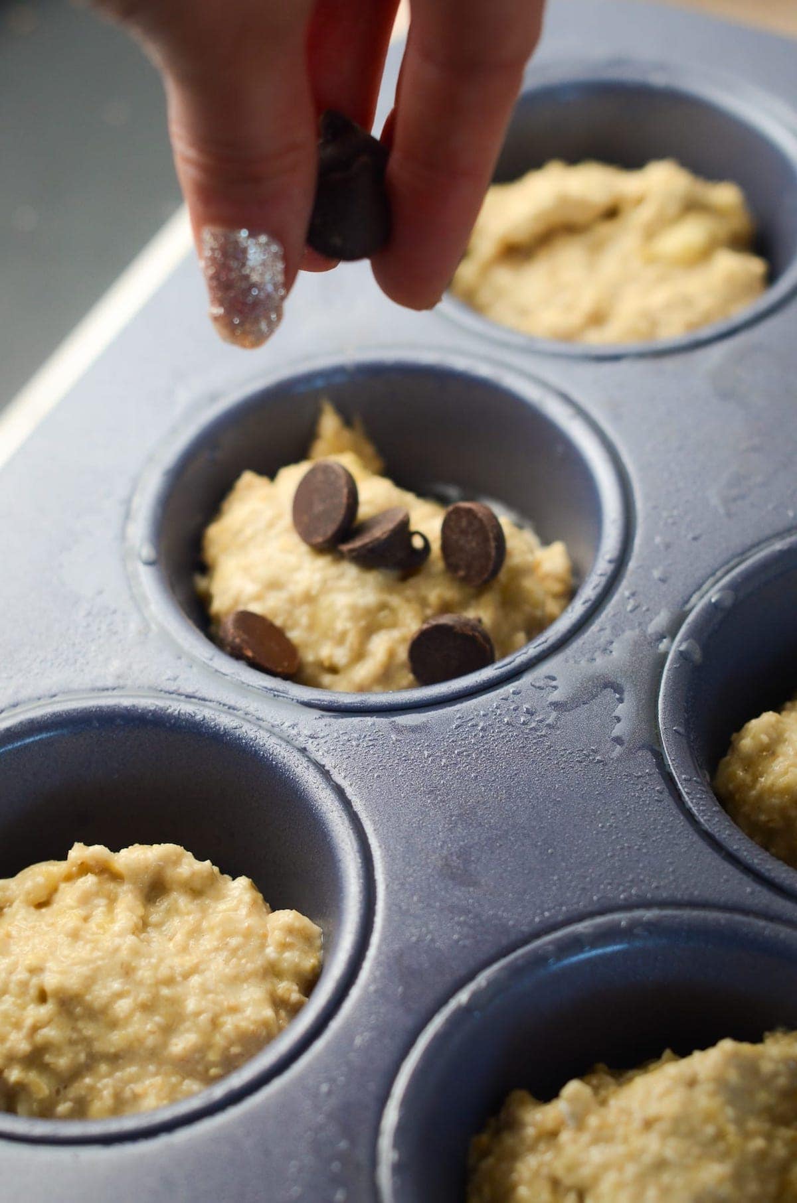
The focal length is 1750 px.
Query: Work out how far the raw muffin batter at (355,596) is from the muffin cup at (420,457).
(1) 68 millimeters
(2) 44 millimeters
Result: (2) 44 millimeters
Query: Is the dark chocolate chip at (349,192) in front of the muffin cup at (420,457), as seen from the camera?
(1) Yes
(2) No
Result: (1) Yes
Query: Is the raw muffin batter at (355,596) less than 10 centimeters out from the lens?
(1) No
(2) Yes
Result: (1) No
